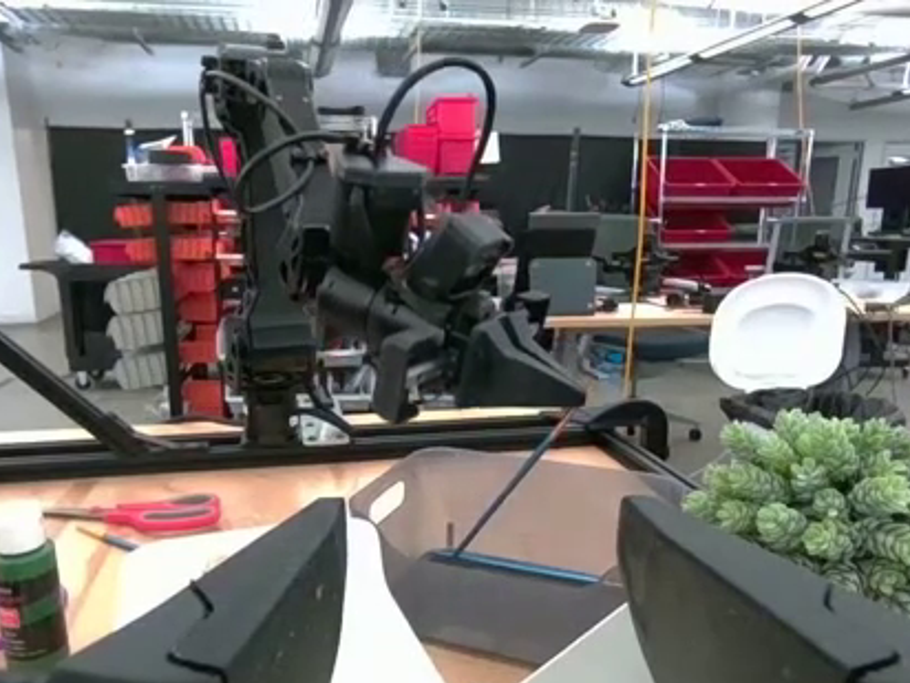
Compared with the jaws, the blue brush located at (520, 569) is off to the right.
Compared with the jaws, the thin brush located at (524, 471) is off to the right.
The forward offset of the thin brush located at (524, 471) from the gripper's fingertips along the tool axis is 0.37 metres.
The axial distance from the jaws to the blue brush located at (520, 569) is 0.34 metres.
